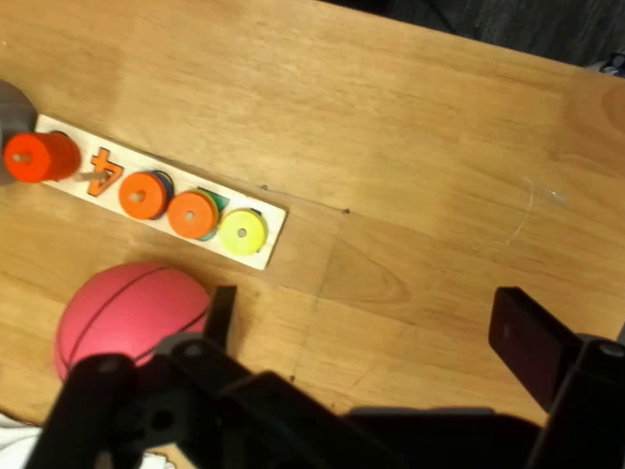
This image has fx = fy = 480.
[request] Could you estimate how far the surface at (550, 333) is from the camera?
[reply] Relative to the camera, the surface at (550, 333) sits at a depth of 13.5 cm.
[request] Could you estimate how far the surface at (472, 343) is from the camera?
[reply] Relative to the camera, the surface at (472, 343) sits at a depth of 39.4 cm.
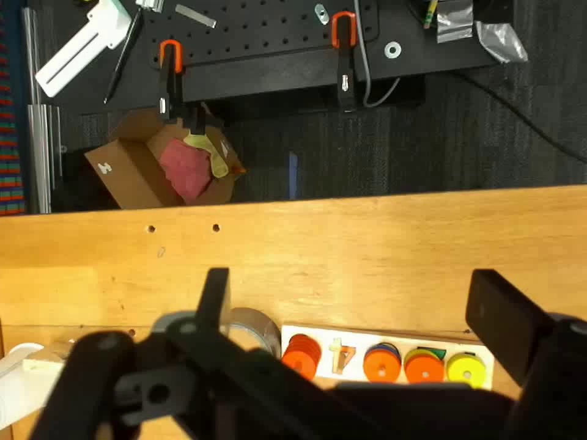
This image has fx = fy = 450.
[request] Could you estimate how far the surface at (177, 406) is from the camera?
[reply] Relative to the camera, the surface at (177, 406) sits at a depth of 11.3 cm.
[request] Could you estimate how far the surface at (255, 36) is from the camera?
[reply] Relative to the camera, the surface at (255, 36) sits at a depth of 55.9 cm.
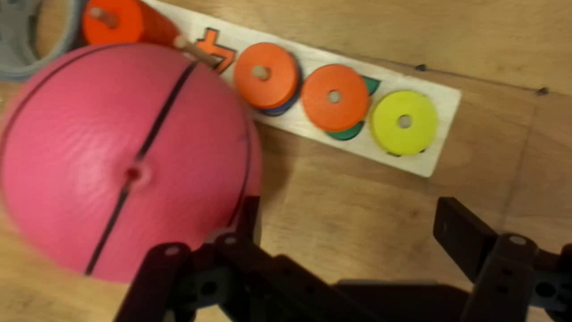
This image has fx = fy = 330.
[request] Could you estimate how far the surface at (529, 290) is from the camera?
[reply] Relative to the camera, the surface at (529, 290) sits at a depth of 8.3 cm.
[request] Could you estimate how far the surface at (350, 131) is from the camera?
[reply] Relative to the camera, the surface at (350, 131) sits at a depth of 19.6 cm.
